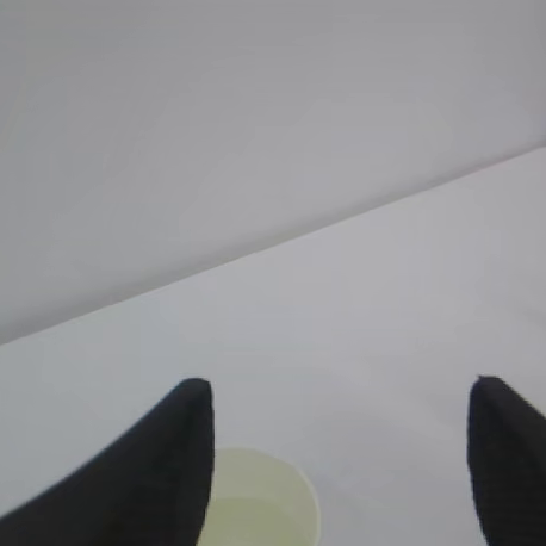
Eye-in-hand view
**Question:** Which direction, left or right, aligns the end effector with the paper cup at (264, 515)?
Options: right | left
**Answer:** left

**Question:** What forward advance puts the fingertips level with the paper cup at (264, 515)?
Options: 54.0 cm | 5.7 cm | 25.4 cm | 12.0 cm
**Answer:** 12.0 cm

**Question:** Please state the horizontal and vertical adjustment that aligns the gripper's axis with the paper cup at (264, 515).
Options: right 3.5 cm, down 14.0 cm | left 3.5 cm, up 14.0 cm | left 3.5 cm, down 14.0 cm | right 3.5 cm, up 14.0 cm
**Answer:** left 3.5 cm, down 14.0 cm

